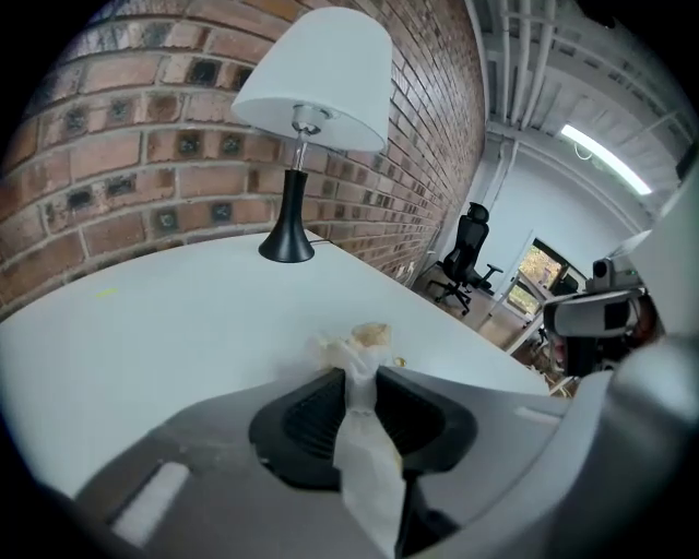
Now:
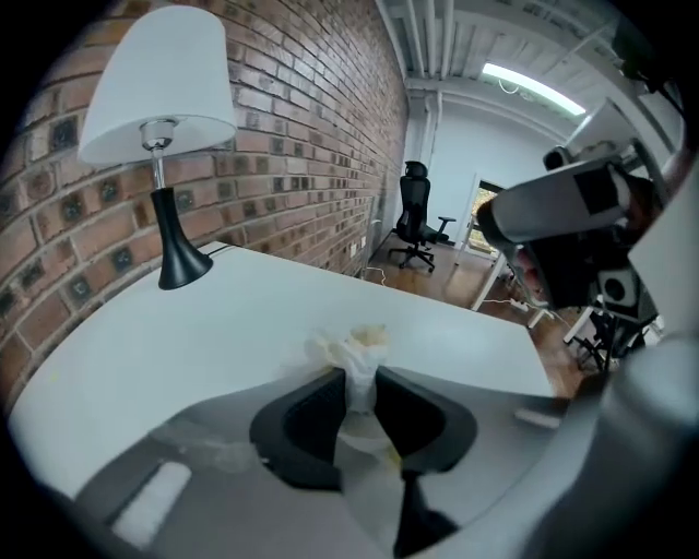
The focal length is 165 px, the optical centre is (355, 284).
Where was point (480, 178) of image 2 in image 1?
[535, 235]
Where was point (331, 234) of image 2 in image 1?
[389, 252]
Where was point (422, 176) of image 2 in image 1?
[482, 220]
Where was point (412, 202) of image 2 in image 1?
[466, 242]
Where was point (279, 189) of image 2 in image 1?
[366, 201]
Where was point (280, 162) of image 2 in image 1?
[374, 178]
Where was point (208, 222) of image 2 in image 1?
[306, 211]
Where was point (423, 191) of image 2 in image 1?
[479, 235]
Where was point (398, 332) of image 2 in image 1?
[469, 357]
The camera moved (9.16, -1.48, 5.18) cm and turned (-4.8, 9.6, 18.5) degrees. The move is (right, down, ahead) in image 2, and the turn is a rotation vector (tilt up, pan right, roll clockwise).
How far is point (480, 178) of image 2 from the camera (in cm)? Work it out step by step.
Match in image 1: (535, 235)
Lens distortion: too large to triangulate
Estimated depth ≈ 204.2 cm
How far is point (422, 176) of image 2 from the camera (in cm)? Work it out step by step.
Match in image 1: (482, 220)
Lens distortion: too large to triangulate
Estimated depth ≈ 138.5 cm
